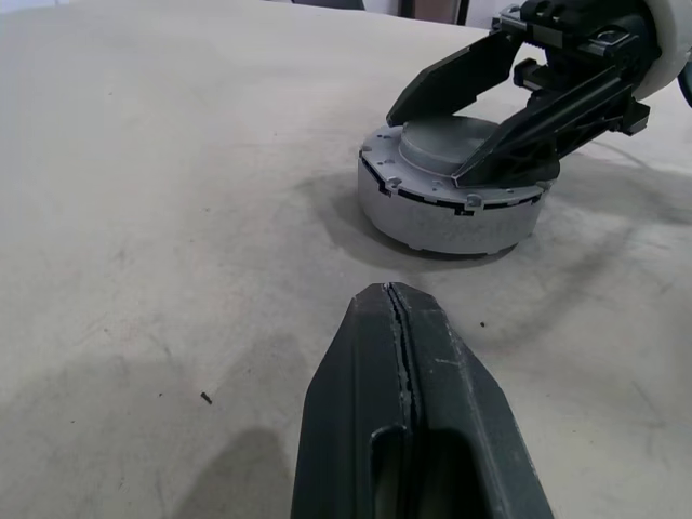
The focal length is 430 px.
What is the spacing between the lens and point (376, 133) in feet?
0.70

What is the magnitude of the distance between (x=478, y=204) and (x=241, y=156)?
0.468 feet

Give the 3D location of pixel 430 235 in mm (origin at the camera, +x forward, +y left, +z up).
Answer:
(176, -35, 11)

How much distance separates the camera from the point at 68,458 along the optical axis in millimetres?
111

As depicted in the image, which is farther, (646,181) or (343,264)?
(646,181)

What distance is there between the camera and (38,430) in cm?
11.6

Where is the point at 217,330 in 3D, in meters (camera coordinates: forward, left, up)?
(0.147, 0.044, -0.024)

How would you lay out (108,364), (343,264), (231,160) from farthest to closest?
1. (231,160)
2. (343,264)
3. (108,364)

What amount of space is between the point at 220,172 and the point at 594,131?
0.589 ft

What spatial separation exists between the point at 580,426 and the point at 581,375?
0.068ft

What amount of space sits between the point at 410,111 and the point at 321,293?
0.11 m

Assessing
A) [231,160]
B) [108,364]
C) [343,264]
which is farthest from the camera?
[231,160]

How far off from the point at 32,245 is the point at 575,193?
26.8cm

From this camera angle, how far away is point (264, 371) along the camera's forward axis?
135 mm

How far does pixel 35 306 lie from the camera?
0.15 metres

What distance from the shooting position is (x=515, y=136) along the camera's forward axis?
0.530 feet

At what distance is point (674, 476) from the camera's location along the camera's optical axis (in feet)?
0.38

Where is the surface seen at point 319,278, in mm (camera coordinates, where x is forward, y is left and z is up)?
(171, 10, -7)

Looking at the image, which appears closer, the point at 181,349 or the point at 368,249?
the point at 181,349

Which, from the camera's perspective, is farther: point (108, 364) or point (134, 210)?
point (134, 210)

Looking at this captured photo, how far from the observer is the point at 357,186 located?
0.719 feet

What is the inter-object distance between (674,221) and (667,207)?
0.050 ft

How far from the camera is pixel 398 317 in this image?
0.08 meters
